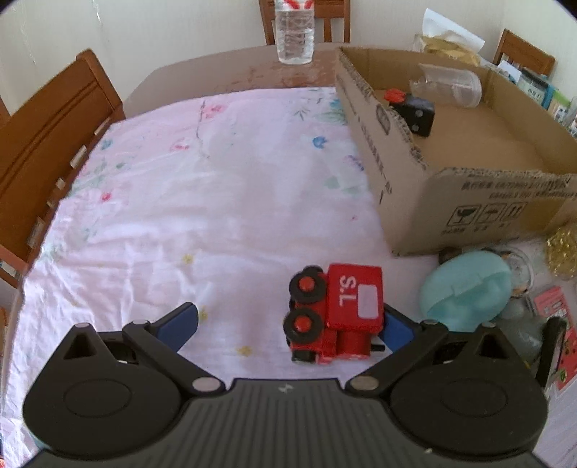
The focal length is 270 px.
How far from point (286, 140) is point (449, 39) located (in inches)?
18.03

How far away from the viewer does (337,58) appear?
0.240m

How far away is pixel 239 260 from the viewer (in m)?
0.171

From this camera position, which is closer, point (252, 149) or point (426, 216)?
point (426, 216)

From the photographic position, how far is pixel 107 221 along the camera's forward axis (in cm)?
20.2

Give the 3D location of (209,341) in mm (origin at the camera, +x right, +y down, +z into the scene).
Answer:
(-44, 57, 143)

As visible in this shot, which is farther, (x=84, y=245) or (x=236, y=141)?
(x=236, y=141)

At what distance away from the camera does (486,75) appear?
0.247 m

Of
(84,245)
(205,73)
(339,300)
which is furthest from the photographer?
(205,73)

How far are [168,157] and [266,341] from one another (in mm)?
205

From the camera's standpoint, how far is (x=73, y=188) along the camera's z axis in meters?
0.240

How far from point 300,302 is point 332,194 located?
0.329 feet

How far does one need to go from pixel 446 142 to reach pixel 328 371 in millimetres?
226

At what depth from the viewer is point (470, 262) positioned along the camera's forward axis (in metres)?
0.126

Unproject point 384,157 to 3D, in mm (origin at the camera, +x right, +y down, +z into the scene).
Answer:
(62, -54, 156)

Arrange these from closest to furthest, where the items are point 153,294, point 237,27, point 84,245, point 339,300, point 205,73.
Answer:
point 339,300 → point 153,294 → point 84,245 → point 205,73 → point 237,27

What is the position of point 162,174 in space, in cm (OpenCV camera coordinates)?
(-11.6, -6.4, 22.9)

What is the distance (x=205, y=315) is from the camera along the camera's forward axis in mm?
152

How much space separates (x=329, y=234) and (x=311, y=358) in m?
0.086

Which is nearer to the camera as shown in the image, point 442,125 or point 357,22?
point 442,125

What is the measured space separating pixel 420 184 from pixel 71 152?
488 millimetres

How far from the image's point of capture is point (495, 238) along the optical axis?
0.508 feet

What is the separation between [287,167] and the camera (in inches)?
8.69
